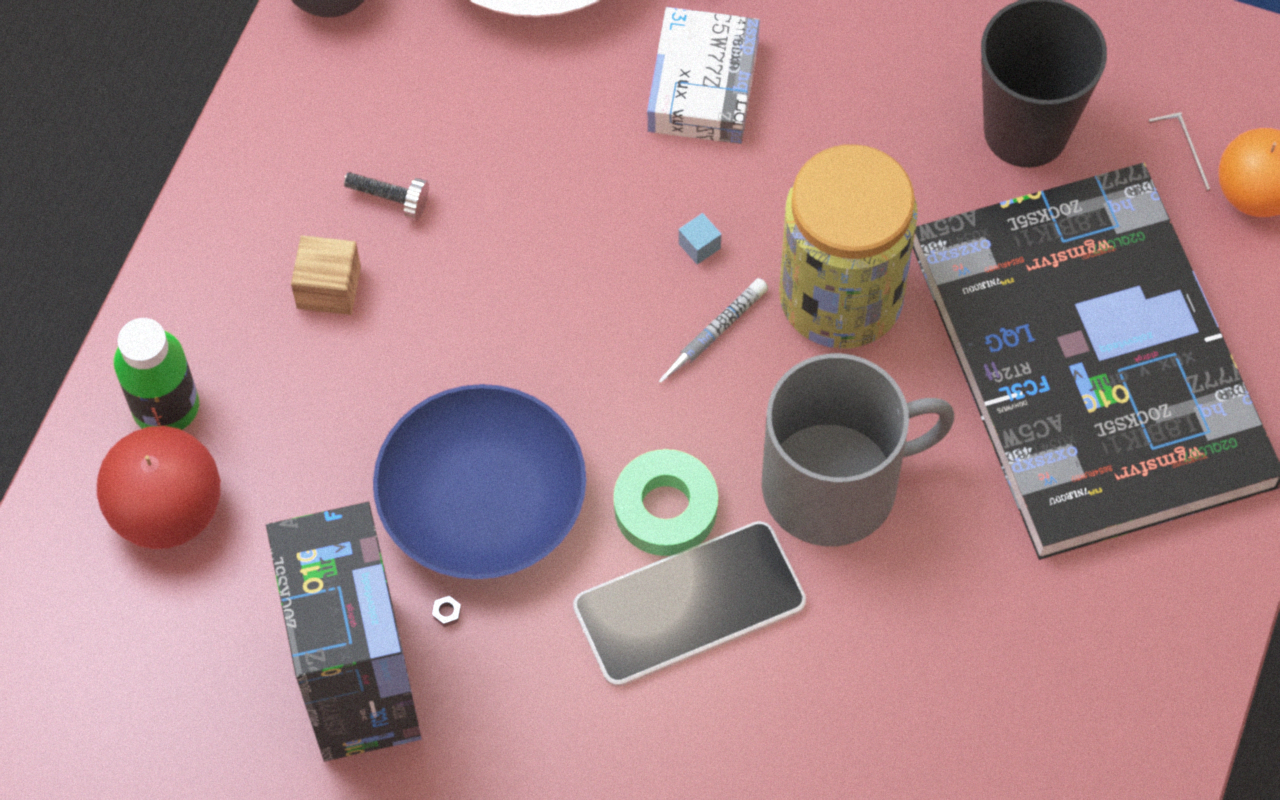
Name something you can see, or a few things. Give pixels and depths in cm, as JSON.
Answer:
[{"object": "nut", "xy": [446, 603], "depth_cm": 185.4}, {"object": "bolt", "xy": [393, 192], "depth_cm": 197.2}]

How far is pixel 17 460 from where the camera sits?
2918mm

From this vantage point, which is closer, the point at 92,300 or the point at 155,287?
the point at 155,287

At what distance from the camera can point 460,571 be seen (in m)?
1.84

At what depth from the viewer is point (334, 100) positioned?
6.646 feet

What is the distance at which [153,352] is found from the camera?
72.12 inches

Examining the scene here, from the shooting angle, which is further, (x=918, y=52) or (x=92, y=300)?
(x=92, y=300)

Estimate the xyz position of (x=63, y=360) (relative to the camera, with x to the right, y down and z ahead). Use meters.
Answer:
(-0.597, -0.041, 2.967)

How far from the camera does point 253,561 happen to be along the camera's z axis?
1873 millimetres

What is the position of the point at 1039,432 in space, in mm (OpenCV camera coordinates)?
(262, 21, 1884)

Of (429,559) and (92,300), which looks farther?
(92,300)

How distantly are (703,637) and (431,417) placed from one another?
23.4 cm

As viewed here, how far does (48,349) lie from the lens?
2973mm

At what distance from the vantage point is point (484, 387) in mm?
1891

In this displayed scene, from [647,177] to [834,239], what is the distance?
0.22 meters

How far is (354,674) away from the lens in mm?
1691

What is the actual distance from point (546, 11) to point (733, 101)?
147 mm

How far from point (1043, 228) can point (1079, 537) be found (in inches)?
8.85
